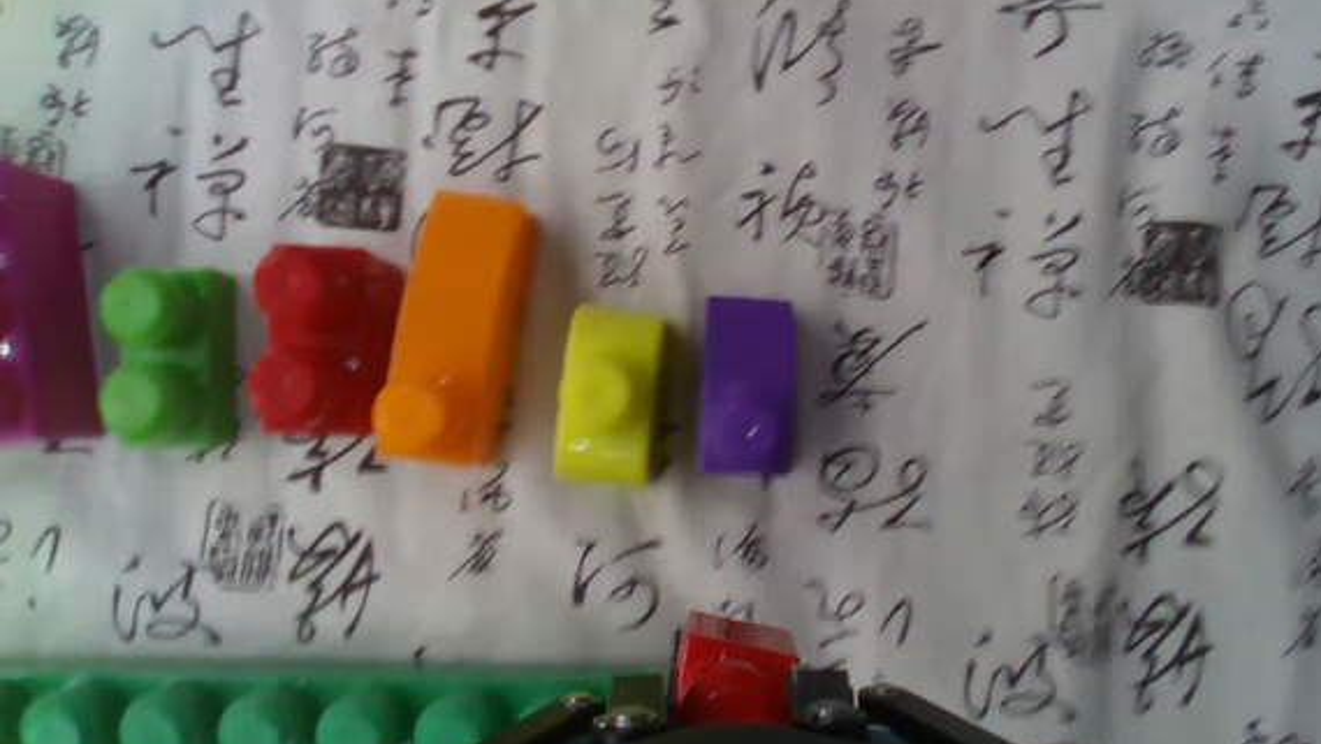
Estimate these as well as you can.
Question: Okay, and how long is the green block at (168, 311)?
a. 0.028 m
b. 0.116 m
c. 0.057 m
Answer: c.

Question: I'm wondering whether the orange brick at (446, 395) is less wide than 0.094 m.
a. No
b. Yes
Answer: b.

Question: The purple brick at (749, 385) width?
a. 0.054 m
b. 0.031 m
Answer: b.

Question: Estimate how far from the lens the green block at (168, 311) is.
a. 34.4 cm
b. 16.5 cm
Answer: a.

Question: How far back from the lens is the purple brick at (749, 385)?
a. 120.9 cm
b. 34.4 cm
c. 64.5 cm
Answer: b.

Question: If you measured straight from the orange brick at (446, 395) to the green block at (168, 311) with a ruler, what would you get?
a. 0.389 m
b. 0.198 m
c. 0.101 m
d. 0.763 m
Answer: c.

